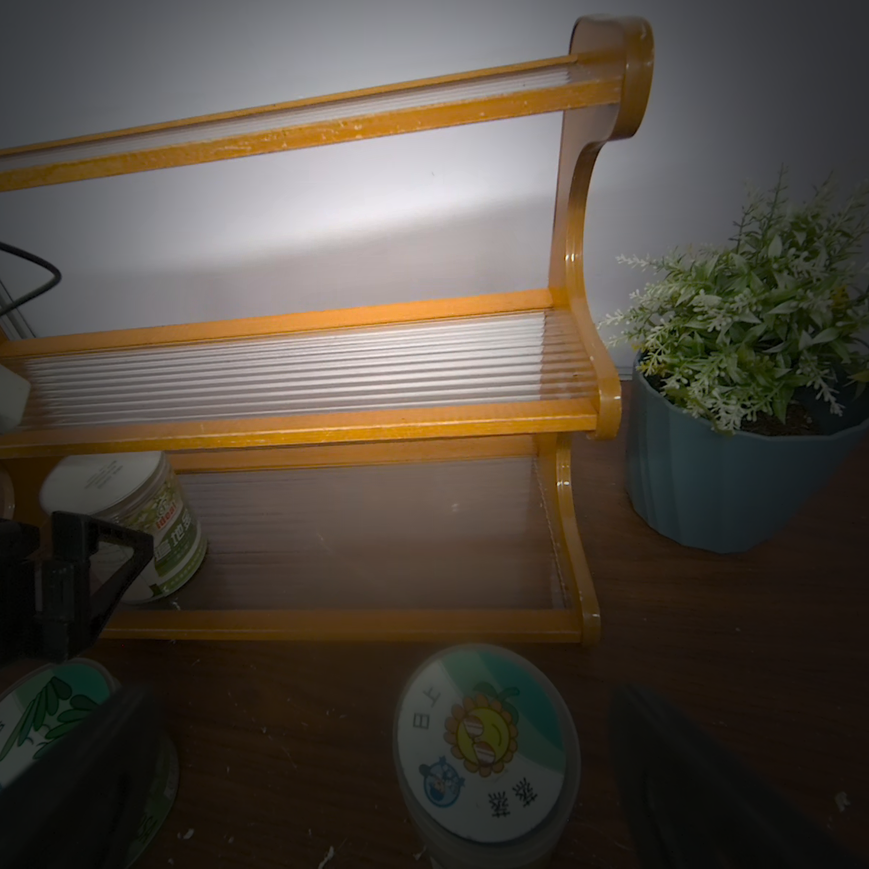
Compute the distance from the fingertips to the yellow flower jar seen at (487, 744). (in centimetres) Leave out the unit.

16.3

